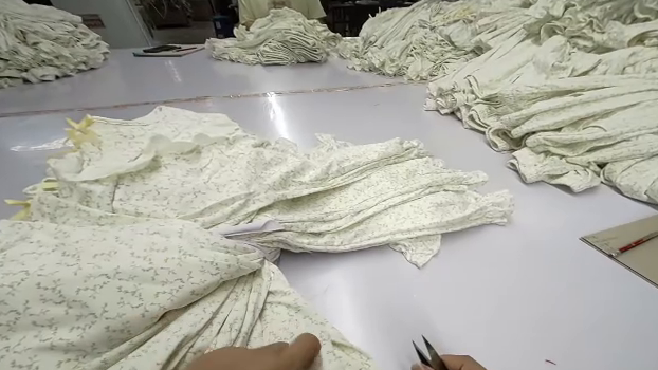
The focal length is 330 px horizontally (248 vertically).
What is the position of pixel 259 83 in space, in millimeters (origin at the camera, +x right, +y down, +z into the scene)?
(-279, -559, 1560)

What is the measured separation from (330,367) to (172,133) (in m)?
0.35

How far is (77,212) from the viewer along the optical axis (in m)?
0.31

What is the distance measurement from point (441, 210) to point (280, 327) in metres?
0.26

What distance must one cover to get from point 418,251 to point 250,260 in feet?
0.67

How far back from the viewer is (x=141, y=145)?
0.37 m

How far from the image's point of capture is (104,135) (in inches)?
14.15

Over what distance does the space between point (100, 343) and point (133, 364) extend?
0.101 ft

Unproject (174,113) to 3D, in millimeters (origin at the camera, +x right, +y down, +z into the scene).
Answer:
(-176, -106, 432)

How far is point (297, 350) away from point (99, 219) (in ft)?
0.75

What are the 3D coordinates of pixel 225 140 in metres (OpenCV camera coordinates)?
(-0.112, -0.063, 0.404)

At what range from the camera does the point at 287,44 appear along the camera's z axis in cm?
140.0

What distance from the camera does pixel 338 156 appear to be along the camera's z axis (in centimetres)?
47.6

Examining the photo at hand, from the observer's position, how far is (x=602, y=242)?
0.38 m

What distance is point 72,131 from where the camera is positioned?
0.34m

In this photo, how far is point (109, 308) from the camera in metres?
0.22

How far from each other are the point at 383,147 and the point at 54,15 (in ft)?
5.12

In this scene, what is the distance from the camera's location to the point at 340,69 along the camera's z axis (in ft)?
5.05
